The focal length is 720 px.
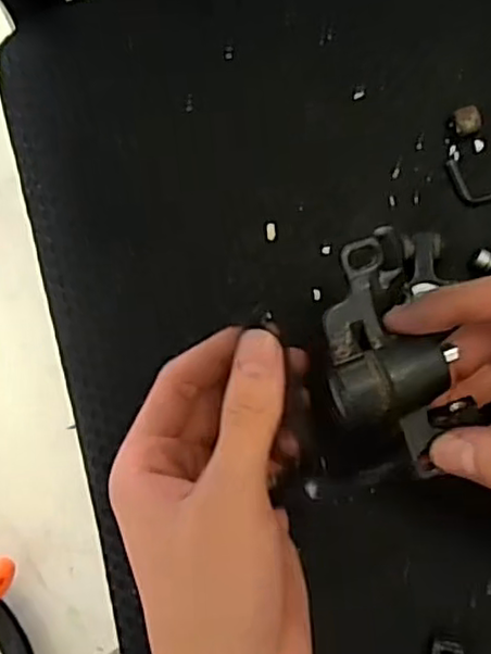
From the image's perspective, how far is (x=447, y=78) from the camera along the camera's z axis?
344 millimetres

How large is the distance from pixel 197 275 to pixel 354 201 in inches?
3.28

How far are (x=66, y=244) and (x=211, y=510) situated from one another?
181mm

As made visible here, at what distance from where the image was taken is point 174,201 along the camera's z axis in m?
0.351

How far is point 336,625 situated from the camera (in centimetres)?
32.7

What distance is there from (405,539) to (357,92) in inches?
8.28

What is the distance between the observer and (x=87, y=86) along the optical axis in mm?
364

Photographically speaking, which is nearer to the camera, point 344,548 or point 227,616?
point 227,616

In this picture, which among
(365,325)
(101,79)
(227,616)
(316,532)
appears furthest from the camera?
(101,79)

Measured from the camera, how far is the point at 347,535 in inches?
12.96

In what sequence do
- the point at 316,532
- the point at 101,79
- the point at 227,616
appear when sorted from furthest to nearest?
the point at 101,79
the point at 316,532
the point at 227,616

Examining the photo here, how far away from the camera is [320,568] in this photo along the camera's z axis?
329 millimetres

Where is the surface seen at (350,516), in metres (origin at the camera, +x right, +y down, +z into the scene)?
(0.048, 0.086, 0.330)

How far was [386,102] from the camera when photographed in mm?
346

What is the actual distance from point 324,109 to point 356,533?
0.201 meters

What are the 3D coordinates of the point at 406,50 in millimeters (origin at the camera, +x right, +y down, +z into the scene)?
(77, -133, 346)

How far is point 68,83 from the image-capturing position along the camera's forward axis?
1.200 ft

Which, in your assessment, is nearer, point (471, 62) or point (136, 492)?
point (136, 492)

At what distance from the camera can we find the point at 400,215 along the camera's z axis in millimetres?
342

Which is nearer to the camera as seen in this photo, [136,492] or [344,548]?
[136,492]

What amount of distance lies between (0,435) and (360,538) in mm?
647

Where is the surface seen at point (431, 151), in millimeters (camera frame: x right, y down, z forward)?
(88, -83, 341)

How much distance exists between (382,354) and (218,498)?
0.073 m
